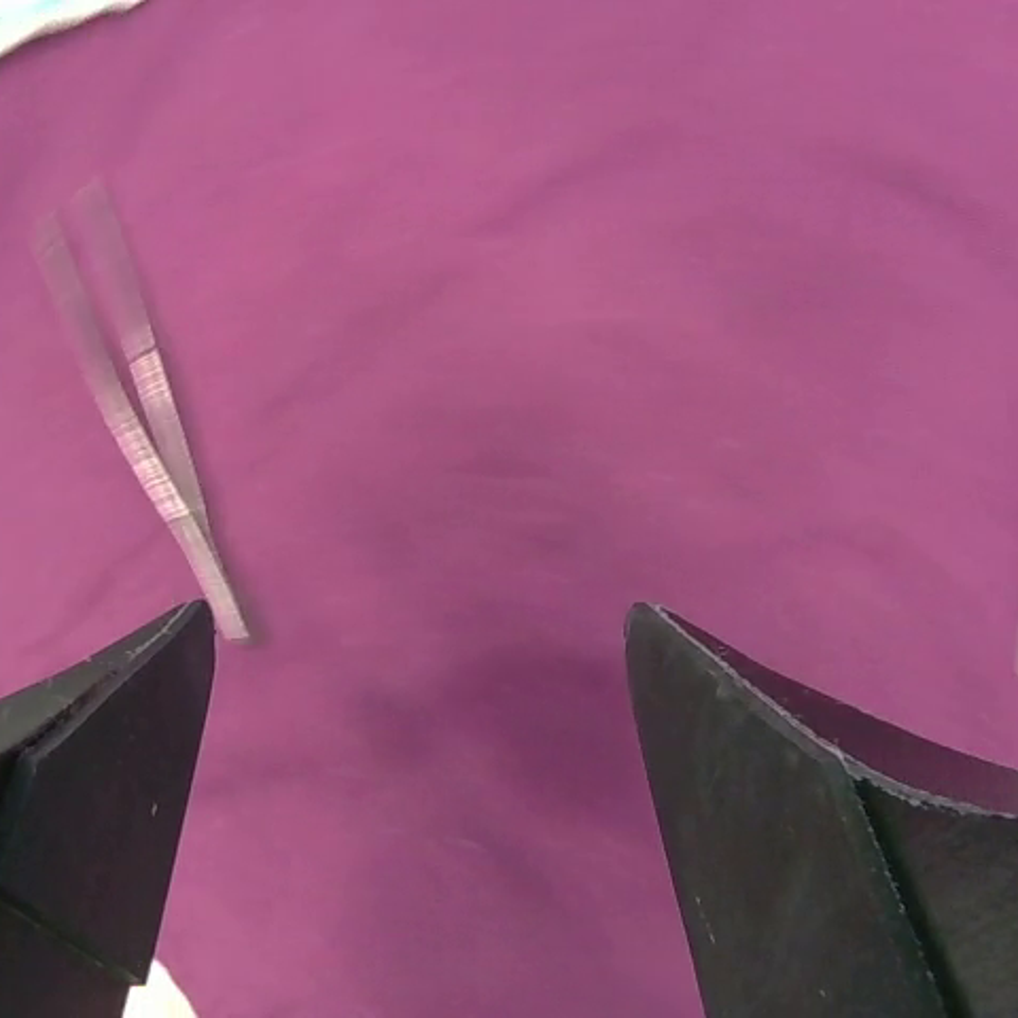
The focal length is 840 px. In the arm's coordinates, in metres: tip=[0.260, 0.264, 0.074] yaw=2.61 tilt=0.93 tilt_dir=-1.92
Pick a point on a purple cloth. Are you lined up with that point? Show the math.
Purple cloth: pixel (571, 312)
Where the gripper would land, going straight down: (478, 602)
Offset right in the image ≈ 0.023 m
Offset up in the image ≈ 0.069 m
Image right, in the arm's axes = (cos(yaw), sin(yaw)) = (cos(2.61), sin(2.61)) = (-0.862, 0.507)
Image up, in the arm's axes = (-sin(yaw), cos(yaw)) = (-0.507, -0.862)
Move = offset right × image right + offset up × image up = 0.023 × (-0.862, 0.507) + 0.069 × (-0.507, -0.862) = (-0.055, -0.048) m
Target = tip + move = (0.260, 0.264) + (-0.055, -0.048) = (0.205, 0.216) m
Length of the move = √((-0.055)² + (-0.048)²) = 0.073 m
Lined up (within 0.02 m)? 0.073 ≥ 0.02, so no
